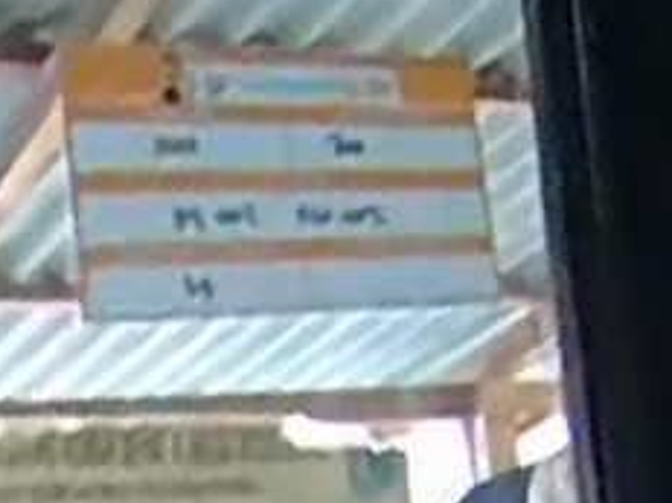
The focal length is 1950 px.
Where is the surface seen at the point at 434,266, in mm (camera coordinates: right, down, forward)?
(23, 3, 451)

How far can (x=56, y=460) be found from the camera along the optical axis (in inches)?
15.78

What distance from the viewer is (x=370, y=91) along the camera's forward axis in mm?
450

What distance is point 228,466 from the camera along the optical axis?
1.366ft

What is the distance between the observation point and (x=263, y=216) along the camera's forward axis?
1.433 ft

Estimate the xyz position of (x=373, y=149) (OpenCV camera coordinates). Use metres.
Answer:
(0.009, -0.023, 0.451)

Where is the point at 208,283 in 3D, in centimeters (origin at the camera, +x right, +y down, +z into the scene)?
(-2.7, 0.7, 42.4)

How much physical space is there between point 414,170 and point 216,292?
0.191 ft

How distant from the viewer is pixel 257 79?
442mm

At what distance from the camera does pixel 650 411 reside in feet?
1.652

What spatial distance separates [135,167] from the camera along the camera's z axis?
0.426 metres

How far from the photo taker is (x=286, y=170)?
0.442m

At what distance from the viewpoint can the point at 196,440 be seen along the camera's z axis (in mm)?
414
